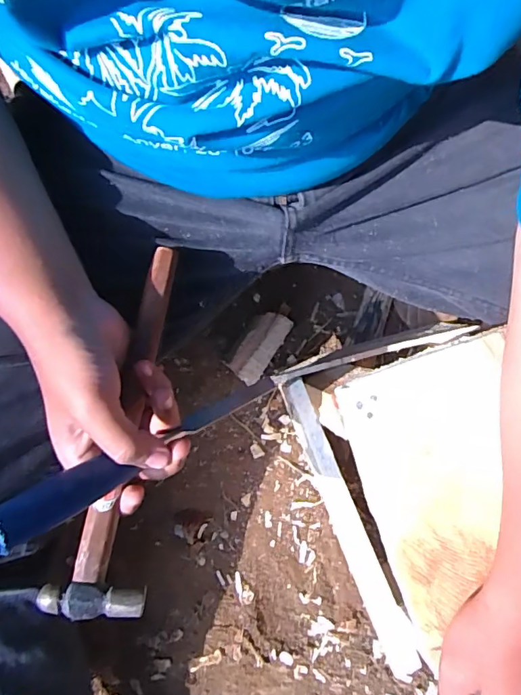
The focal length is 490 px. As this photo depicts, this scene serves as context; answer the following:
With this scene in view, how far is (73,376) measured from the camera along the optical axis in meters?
0.285

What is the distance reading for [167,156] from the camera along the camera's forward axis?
0.999 feet

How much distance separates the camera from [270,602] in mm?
568

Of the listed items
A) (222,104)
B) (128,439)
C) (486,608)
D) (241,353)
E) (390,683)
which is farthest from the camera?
(390,683)

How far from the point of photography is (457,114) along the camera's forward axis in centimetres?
37.0

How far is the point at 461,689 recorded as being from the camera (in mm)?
344

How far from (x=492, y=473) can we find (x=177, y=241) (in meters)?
0.289

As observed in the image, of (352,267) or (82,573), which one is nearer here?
(82,573)

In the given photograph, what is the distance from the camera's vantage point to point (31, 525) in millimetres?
260

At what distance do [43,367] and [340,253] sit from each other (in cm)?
25.0

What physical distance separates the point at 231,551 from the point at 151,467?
0.307 metres

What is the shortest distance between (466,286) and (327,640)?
0.442 m

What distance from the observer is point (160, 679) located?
55.9cm

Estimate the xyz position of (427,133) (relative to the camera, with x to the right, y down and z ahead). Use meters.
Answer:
(0.126, -0.161, 0.370)

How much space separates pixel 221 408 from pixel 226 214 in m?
0.264

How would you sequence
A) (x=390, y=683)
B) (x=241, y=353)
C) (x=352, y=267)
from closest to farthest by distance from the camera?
(x=352, y=267) → (x=241, y=353) → (x=390, y=683)

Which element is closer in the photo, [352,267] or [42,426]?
[42,426]

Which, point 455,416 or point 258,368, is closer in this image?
point 455,416

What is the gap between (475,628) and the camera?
0.346 m

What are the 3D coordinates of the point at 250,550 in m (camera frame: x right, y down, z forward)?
(-0.011, 0.234, 0.565)

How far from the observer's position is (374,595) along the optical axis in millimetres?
495

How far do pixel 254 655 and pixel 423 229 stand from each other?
50.1cm

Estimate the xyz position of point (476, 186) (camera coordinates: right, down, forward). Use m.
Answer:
(0.163, -0.121, 0.370)
